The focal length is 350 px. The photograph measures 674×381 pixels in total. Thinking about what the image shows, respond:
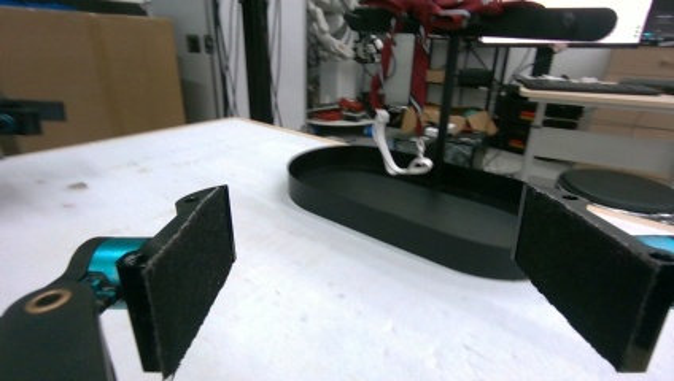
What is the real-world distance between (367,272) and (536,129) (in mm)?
1690

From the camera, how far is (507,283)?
0.26m

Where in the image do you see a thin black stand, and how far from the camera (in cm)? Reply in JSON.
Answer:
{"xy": [445, 103], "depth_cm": 36.5}

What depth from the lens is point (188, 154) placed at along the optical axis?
518mm

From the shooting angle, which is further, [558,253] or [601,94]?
[601,94]

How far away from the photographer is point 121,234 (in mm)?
310

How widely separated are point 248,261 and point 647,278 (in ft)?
0.83

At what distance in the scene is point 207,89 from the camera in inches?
90.68

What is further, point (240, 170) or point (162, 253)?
point (240, 170)

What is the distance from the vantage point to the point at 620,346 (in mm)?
67

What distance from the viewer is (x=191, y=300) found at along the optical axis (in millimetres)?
75

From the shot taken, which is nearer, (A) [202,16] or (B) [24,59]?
(B) [24,59]

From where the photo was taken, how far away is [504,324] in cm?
21.9

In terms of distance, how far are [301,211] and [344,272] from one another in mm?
107

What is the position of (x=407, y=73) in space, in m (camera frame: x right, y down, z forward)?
(0.712, -1.165, 3.455)

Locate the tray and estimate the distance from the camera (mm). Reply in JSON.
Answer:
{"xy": [414, 200], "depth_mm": 389}

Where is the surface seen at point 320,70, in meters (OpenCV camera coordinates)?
(-0.156, -1.144, 3.307)

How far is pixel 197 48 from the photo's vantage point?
87.80 inches

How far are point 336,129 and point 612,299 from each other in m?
3.20
